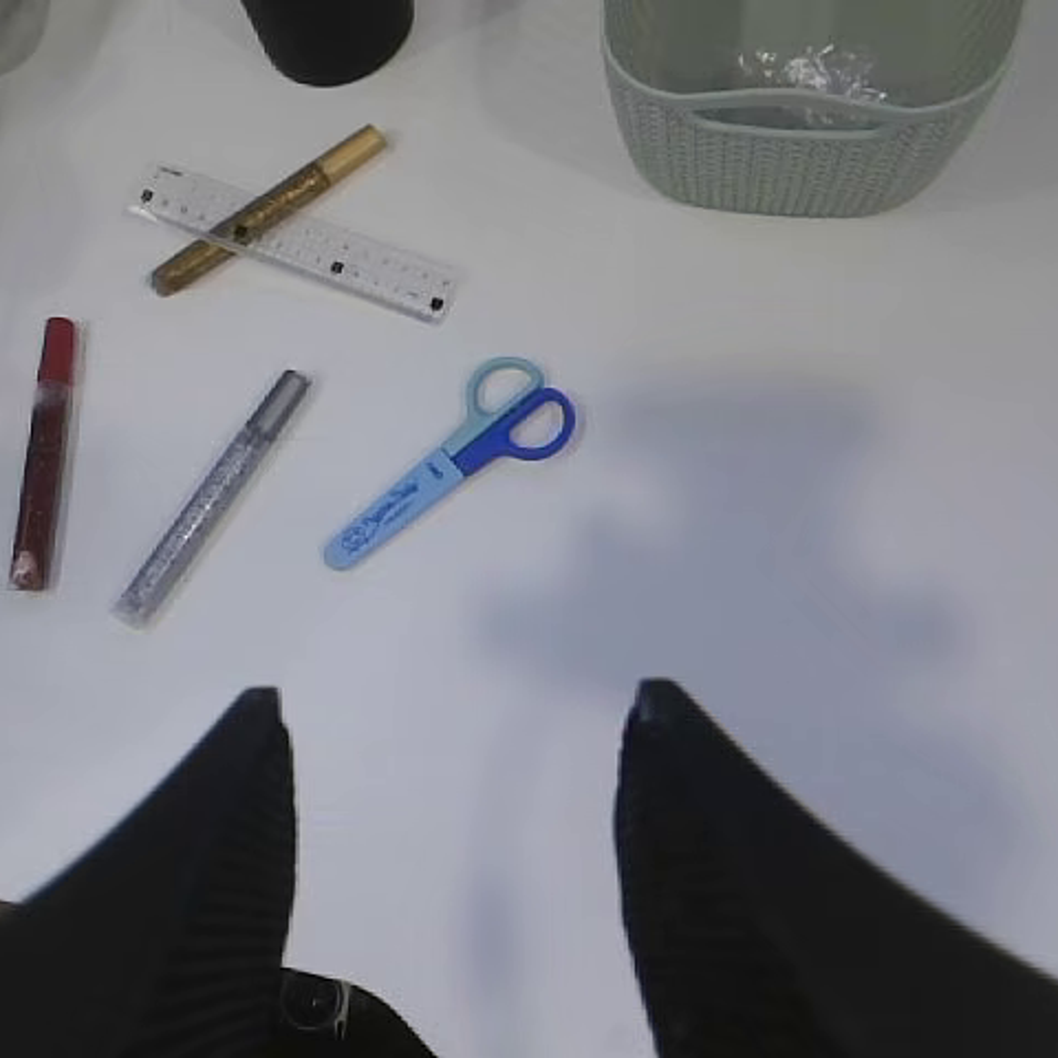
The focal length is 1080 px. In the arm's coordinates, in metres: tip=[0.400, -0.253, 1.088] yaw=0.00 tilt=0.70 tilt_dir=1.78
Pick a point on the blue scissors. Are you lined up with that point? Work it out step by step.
Blue scissors: at (452, 461)
Spot straight below the gripper: (572, 750)
Error right in the image ~ -0.046 m
Error up in the image ~ 0.120 m
Image right, in the arm's axes = (cos(yaw), sin(yaw)) = (cos(0.00), sin(0.00)) = (1.000, 0.000)
Image up, in the arm's axes = (-sin(yaw), cos(yaw)) = (0.000, 1.000)
Move = error right * image right + error up * image up = -0.046 * (1.000, 0.000) + 0.120 * (0.000, 1.000) = (-0.046, 0.120) m
Target = tip + move = (0.400, -0.253) + (-0.046, 0.120) = (0.354, -0.133) m
Length of the move = sqrt((-0.046)**2 + 0.120**2) = 0.129 m
Lined up (within 0.02 m)? 0.129 >= 0.02, so no
